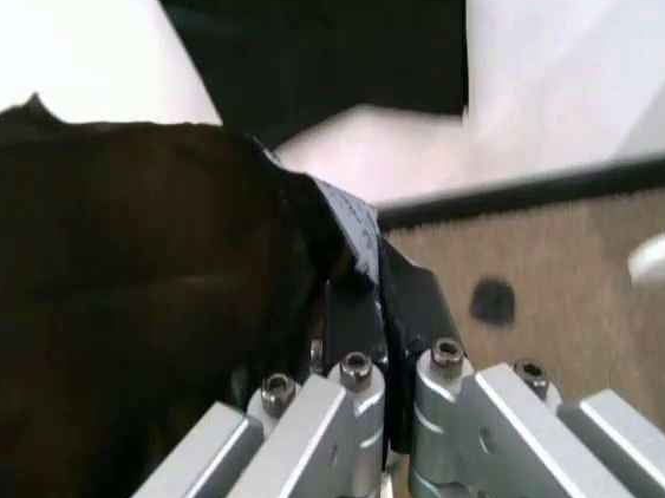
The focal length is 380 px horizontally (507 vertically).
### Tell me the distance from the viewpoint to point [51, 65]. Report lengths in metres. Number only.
0.520

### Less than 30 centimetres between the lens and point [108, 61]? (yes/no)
No.

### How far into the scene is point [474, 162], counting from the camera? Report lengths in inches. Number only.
22.7

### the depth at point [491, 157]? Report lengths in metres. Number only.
0.570

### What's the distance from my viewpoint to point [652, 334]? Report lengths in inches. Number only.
19.6

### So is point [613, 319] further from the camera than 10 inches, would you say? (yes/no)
Yes.

